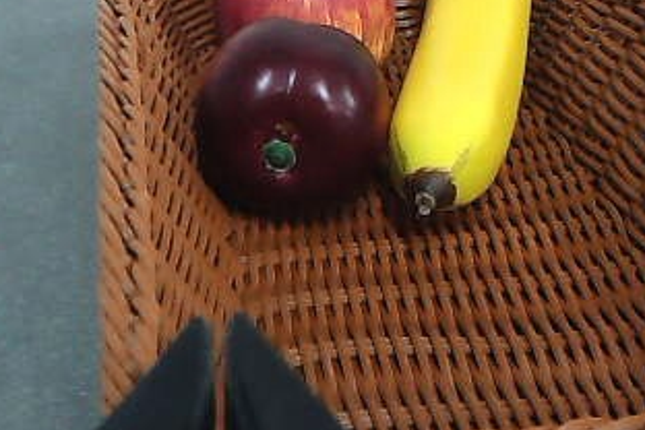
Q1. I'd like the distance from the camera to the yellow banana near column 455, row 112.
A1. 0.297 m

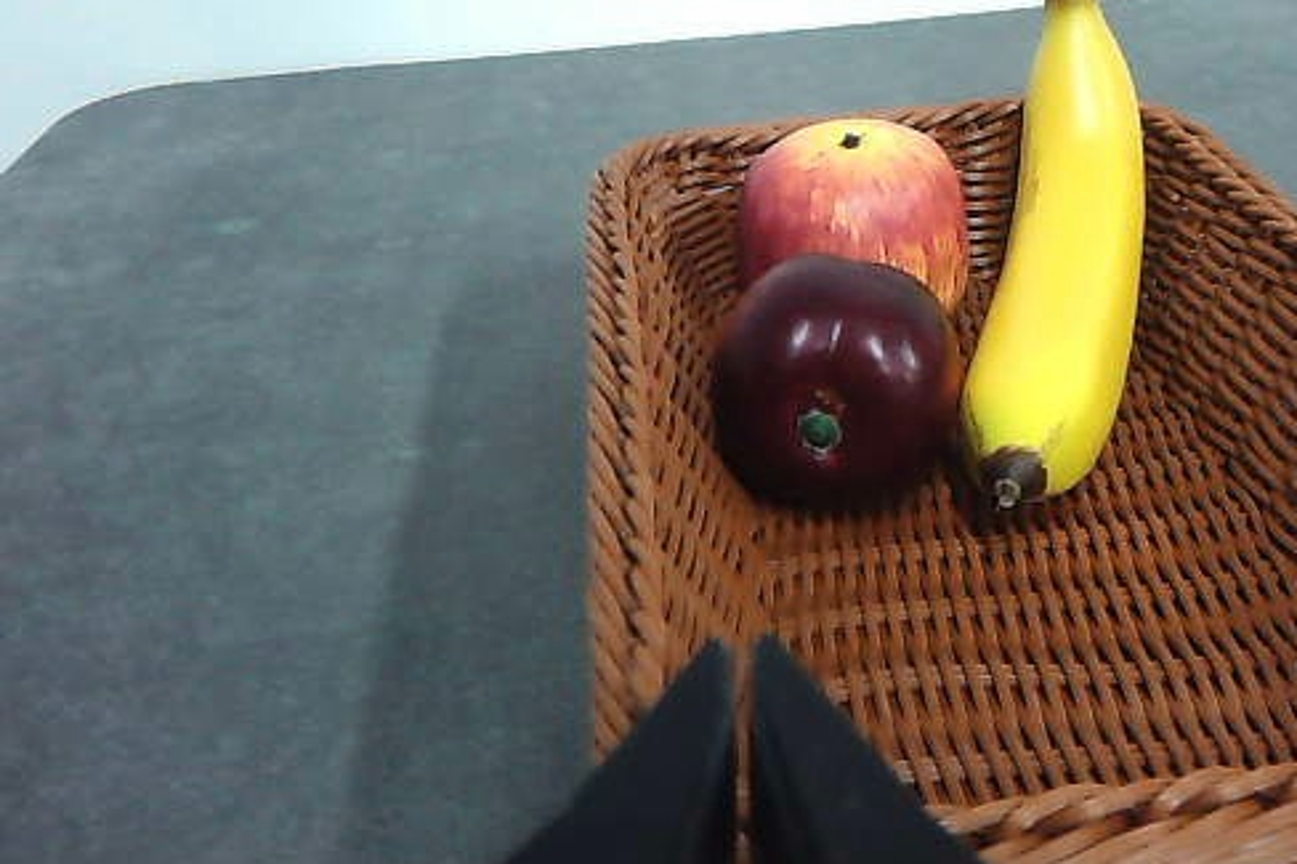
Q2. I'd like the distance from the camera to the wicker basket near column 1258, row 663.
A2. 0.268 m

